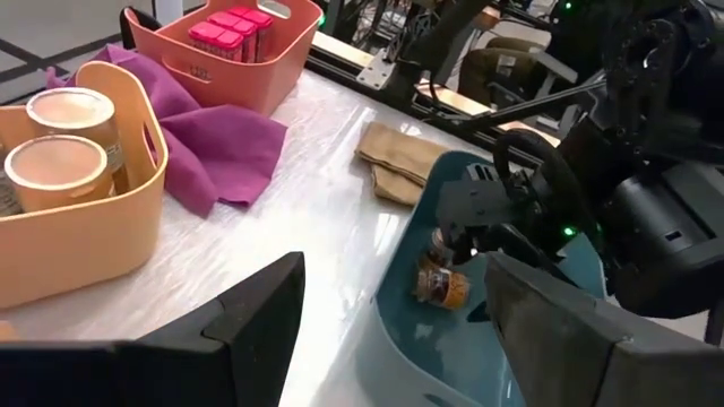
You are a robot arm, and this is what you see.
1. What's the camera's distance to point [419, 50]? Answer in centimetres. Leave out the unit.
60.4
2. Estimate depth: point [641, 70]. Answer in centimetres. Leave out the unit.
19.8
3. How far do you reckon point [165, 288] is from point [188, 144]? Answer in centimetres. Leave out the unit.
17.7
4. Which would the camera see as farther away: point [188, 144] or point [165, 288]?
point [188, 144]
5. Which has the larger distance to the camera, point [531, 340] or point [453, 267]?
point [453, 267]
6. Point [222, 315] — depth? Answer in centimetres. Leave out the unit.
6.7
